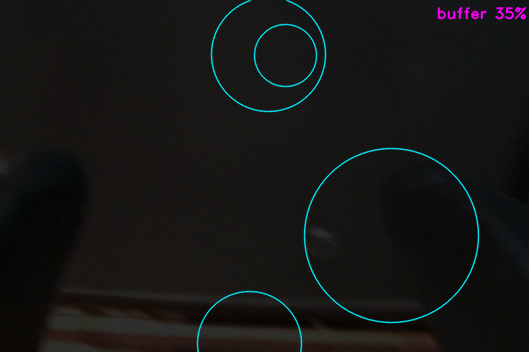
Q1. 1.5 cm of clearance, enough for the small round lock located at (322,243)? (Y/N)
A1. N

